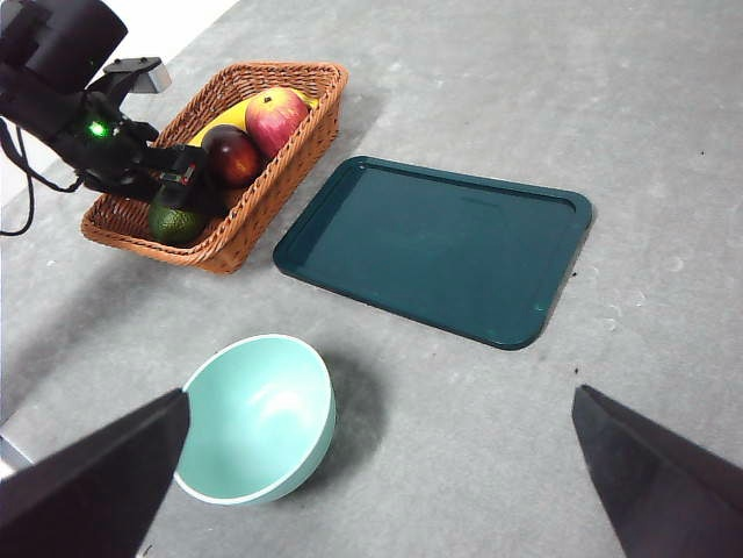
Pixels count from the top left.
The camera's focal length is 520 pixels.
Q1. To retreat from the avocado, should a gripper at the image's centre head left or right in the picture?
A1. Right.

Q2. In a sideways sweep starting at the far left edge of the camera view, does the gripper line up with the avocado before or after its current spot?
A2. Before.

